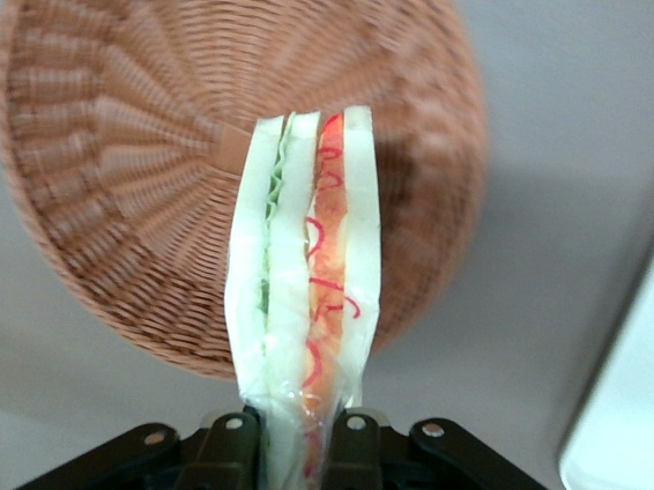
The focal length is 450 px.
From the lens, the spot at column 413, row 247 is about 26.1cm away.
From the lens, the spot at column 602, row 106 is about 25.3cm away.
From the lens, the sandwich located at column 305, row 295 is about 13.9cm away.
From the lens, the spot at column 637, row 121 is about 25.2cm away.
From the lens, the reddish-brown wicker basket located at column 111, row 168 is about 31.6cm away.
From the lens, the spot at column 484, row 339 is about 31.4cm away.
